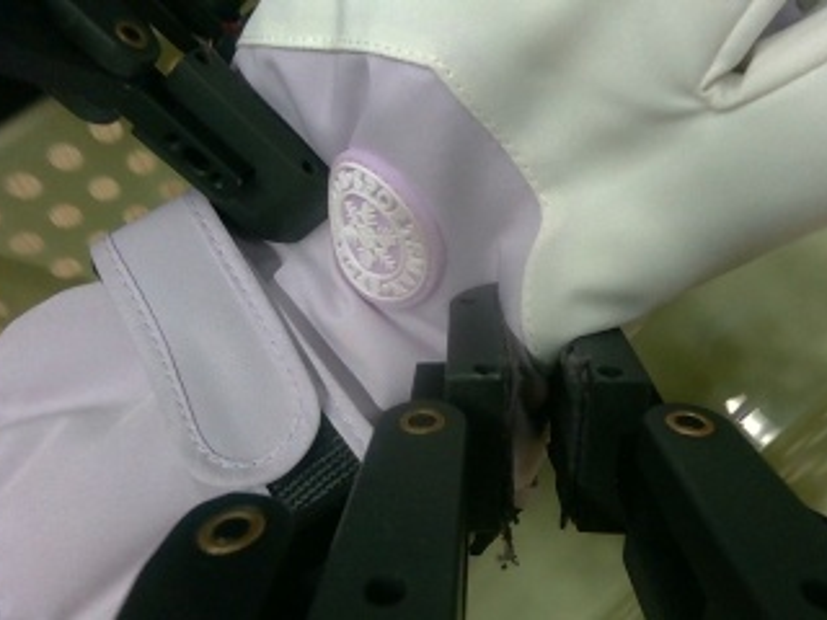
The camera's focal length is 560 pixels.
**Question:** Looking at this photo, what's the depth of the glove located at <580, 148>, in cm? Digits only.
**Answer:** 7.9

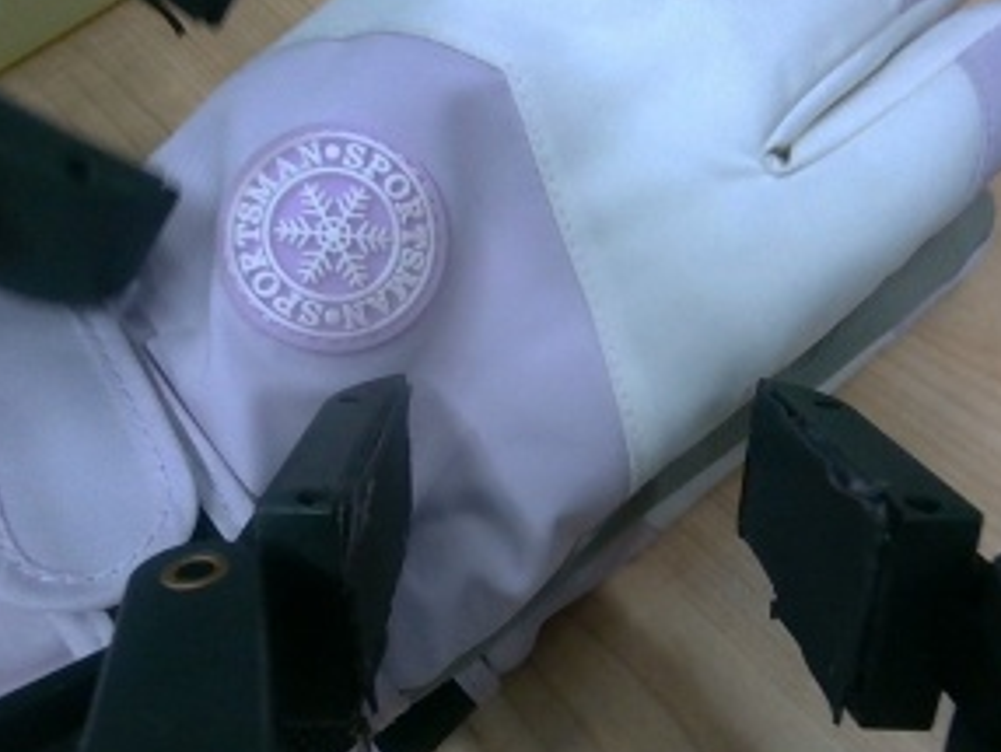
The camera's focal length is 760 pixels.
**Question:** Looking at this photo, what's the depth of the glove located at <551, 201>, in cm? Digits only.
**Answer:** 8.9

